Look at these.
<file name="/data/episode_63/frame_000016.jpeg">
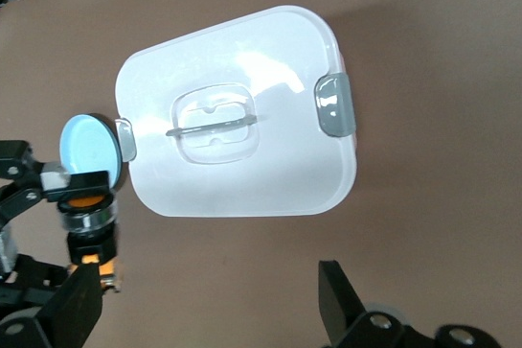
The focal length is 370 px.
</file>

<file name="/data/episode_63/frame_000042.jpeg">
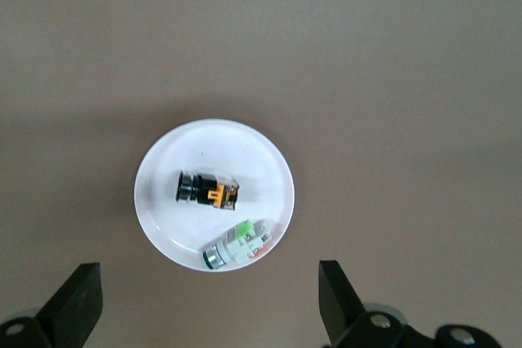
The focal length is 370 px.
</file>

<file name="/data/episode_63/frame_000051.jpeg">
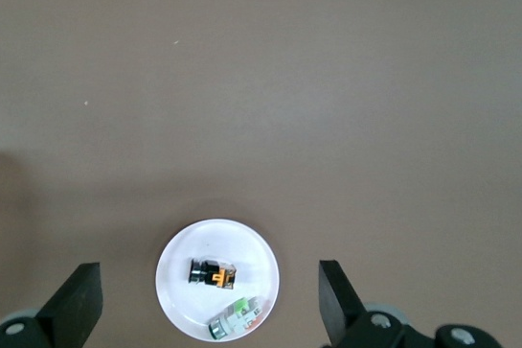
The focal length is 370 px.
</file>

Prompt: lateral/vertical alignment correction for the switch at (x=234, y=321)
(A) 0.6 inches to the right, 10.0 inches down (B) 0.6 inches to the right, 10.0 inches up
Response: A

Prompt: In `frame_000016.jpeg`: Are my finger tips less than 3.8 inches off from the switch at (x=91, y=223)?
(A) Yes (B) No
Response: B

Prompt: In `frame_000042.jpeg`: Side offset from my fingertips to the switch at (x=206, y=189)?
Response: 0.7 inches to the left.

